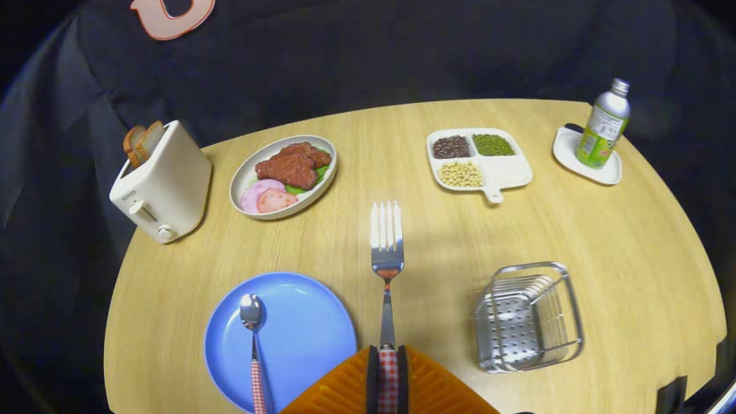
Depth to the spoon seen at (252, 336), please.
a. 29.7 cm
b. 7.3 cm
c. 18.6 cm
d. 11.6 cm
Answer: a
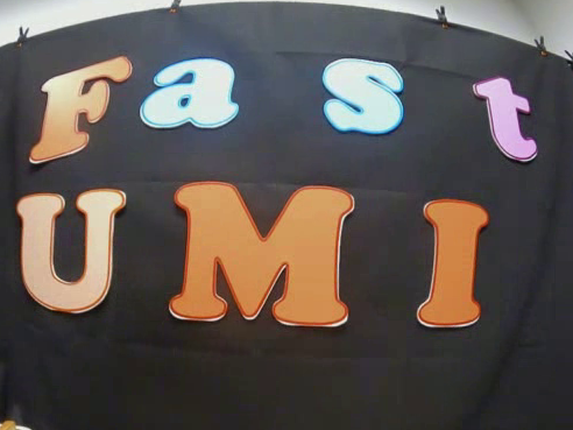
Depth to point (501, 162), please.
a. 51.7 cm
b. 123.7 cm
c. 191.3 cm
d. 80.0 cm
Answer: d
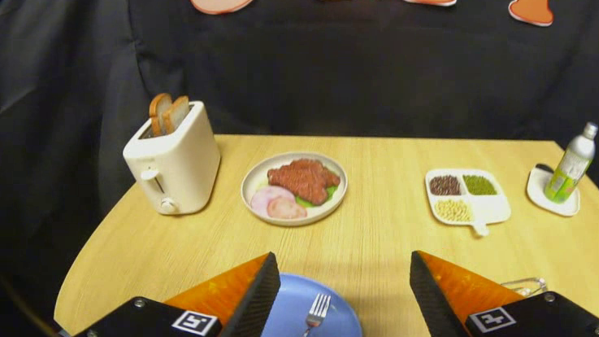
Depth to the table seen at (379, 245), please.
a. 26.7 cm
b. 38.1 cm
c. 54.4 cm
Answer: b
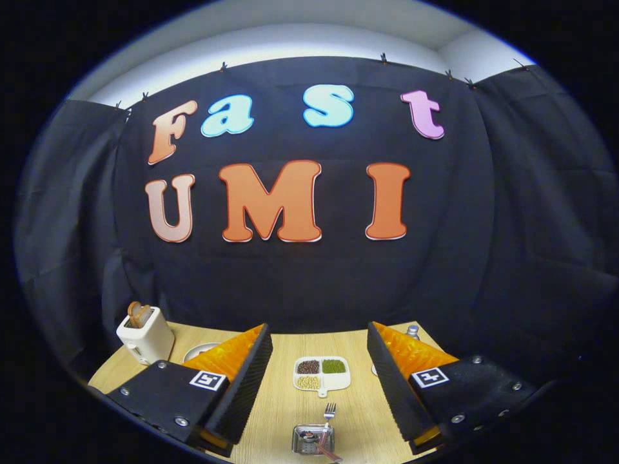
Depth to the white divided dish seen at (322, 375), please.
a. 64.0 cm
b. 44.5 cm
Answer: b
